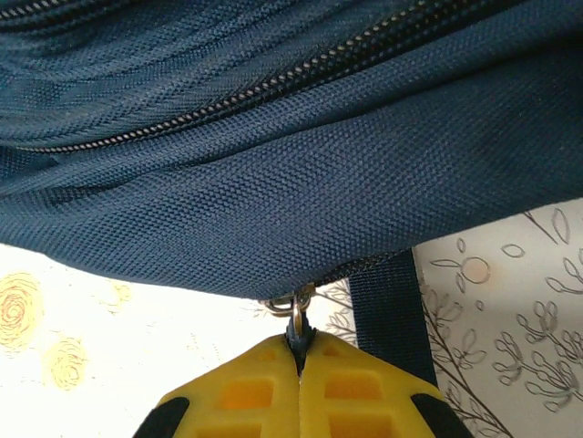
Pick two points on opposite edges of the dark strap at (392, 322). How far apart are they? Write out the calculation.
Real size ≈ 2.3 cm
Endpoints: (356, 329), (423, 317)
Size in pixels = sqrt((423 - 356)^2 + (329 - 317)^2) = 68 px
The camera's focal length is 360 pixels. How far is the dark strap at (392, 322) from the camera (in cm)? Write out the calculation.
Depth = focal length * real size / size in pixels = 360 * 2.3 / 68 = 12.2 cm
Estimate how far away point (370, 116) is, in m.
0.087
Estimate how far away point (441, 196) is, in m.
0.083
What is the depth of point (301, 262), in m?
0.088
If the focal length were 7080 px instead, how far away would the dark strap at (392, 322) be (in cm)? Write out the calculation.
Depth = focal length * real size / size in pixels = 7080 * 2.3 / 68 = 239.5 cm
